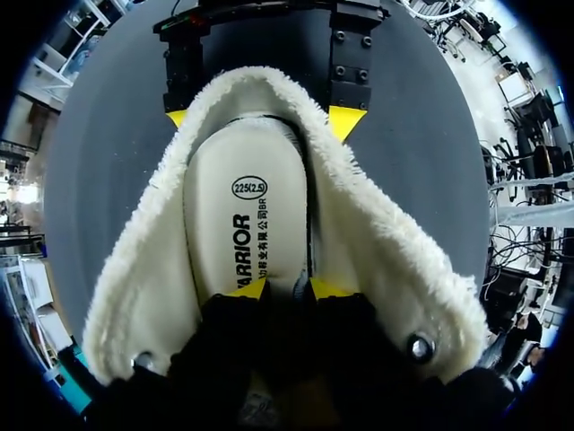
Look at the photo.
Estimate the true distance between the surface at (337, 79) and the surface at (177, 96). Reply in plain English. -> The actual distance between the surface at (337, 79) and the surface at (177, 96) is close to 8.9 cm.
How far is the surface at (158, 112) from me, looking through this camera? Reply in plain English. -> Seen from the camera, the surface at (158, 112) lies at a depth of 11.5 cm.
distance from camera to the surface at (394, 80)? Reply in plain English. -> Relative to the camera, the surface at (394, 80) sits at a depth of 11.9 cm.
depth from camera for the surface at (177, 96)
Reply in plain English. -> The camera sees the surface at (177, 96) at a depth of 8.1 cm.
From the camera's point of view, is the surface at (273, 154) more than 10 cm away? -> nope
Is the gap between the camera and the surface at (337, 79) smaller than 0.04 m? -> nope
